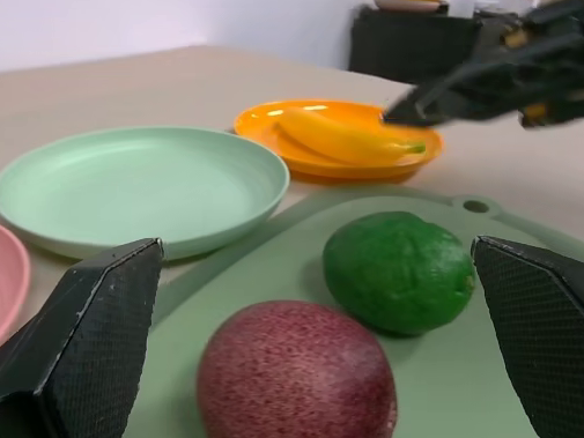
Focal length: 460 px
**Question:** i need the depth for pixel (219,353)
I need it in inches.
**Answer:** That's 5.5 in.

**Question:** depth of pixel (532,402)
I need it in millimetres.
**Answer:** That's 80 mm.

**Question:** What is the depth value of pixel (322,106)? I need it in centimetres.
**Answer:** It's about 47.9 cm away.

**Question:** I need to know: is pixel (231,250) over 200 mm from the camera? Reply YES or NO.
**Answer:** YES

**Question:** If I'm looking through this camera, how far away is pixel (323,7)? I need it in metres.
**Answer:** Its depth is about 1.006 m.

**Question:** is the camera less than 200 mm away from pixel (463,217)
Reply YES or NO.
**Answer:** NO

